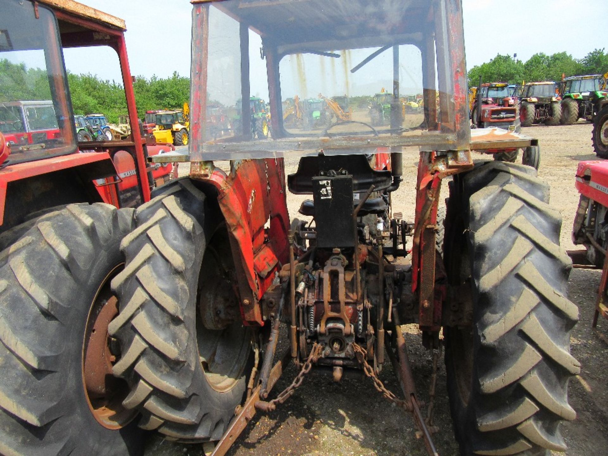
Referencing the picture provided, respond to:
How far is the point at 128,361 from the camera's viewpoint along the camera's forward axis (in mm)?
2018

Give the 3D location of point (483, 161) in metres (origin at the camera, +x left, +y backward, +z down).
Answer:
(-0.92, -2.36, -0.34)

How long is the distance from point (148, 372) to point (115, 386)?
2.19ft

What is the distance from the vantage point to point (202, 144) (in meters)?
2.30

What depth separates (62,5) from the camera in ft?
9.86

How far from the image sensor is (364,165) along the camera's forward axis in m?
2.59

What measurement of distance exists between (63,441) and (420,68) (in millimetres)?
2617

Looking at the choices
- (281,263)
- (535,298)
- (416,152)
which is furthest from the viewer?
(281,263)

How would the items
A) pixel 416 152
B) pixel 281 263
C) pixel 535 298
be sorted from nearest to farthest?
pixel 535 298 → pixel 416 152 → pixel 281 263

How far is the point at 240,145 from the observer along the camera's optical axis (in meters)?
2.43

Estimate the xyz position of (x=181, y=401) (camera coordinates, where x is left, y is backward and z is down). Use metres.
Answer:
(0.57, -2.14, 0.80)

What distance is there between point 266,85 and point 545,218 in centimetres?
184

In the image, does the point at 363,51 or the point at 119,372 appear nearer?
the point at 119,372

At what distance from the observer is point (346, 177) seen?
7.77ft

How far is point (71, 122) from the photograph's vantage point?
307 cm

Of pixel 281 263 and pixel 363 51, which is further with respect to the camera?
pixel 281 263

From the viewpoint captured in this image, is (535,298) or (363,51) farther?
(363,51)

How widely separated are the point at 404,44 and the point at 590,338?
272 centimetres

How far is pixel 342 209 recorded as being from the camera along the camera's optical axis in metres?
2.45

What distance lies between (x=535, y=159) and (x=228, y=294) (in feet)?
30.3

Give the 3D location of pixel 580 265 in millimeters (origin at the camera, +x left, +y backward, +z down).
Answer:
(-2364, -3928, 323)

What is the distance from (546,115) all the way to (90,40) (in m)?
23.3

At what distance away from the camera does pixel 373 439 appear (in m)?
2.66
